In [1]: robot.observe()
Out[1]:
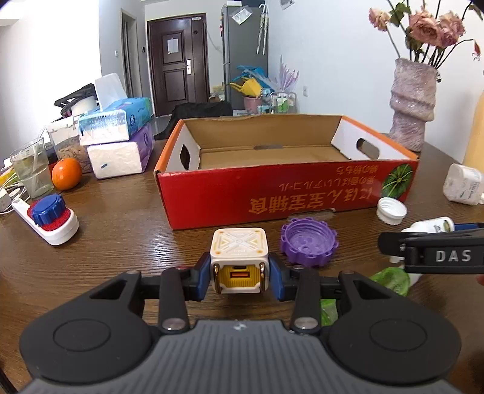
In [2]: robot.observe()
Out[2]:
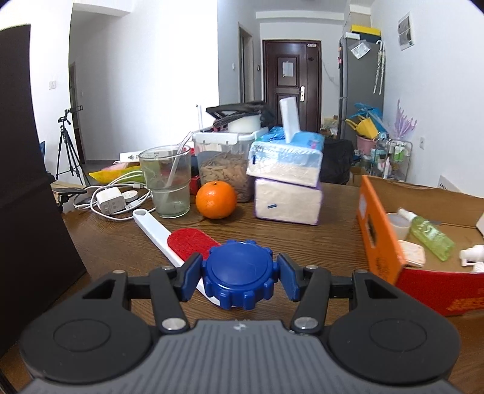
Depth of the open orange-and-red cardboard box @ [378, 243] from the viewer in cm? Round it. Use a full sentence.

The distance from the camera to the open orange-and-red cardboard box @ [378, 243] comes out to 22 cm.

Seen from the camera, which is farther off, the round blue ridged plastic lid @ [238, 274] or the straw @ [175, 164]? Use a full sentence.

Between the round blue ridged plastic lid @ [238, 274] and the straw @ [175, 164], the more distant from the lens is the straw.

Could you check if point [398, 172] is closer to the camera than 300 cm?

Yes.

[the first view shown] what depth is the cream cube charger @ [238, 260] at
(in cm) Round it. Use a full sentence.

Relative to the camera, the cream cube charger @ [238, 260] sits at a depth of 13 cm.

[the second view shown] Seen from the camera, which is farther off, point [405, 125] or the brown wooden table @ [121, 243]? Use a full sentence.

Between point [405, 125] and the brown wooden table @ [121, 243], the object deeper in the scene is point [405, 125].

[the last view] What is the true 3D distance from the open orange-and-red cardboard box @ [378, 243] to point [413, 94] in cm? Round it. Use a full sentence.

The direct distance between the open orange-and-red cardboard box @ [378, 243] and point [413, 94] works out to 206 cm.

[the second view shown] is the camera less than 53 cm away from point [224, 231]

Yes.

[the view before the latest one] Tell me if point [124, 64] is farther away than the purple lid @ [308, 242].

Yes.

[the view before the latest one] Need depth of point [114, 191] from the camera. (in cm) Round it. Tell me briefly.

Along the camera's viewing axis, point [114, 191] is 32 cm out.

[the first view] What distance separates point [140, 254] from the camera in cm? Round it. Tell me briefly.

The depth at point [140, 254] is 21 cm.

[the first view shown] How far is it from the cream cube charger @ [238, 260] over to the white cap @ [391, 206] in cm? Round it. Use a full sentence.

Measured in 3D, the distance from the cream cube charger @ [238, 260] to the white cap @ [391, 206] is 22 cm.

